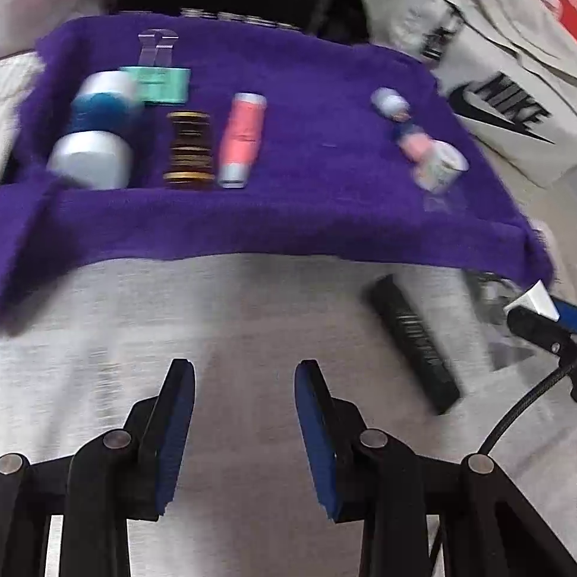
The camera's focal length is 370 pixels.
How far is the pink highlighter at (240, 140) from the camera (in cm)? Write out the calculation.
Real span: about 2.2 cm
Endpoints: (223, 137), (259, 144)
Span in the image = sqrt((259 - 223)^2 + (144 - 137)^2) = 37 px
Distance from the camera = focal length * real span / span in the image = 370 * 2.2 / 37 = 22.0 cm
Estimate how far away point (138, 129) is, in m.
0.208
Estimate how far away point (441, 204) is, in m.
0.243
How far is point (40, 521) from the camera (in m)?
0.059
